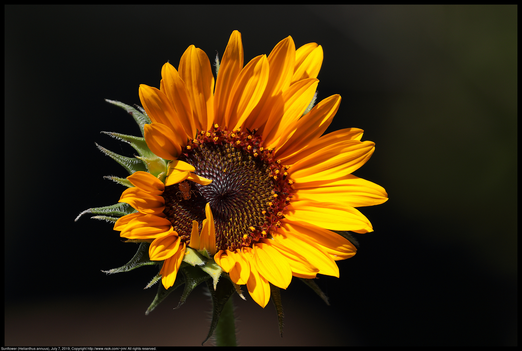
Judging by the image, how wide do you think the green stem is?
about 9 millimetres

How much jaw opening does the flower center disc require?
about 51 millimetres

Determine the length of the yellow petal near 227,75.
about 38 millimetres

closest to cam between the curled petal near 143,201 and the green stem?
the curled petal

